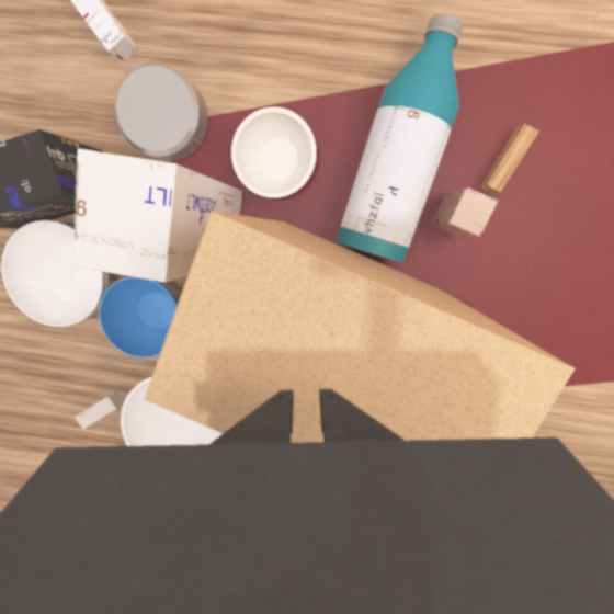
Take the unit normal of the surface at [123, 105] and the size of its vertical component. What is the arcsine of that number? about 90 deg
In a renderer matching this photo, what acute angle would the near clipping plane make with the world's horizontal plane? about 12 deg
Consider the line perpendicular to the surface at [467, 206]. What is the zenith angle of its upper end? about 0 deg
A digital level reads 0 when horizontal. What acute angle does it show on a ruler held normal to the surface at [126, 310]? about 40 deg
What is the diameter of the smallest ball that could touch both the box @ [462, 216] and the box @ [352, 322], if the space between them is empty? about 0.058 meters
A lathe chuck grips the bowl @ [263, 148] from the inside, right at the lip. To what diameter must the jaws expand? about 0.075 meters
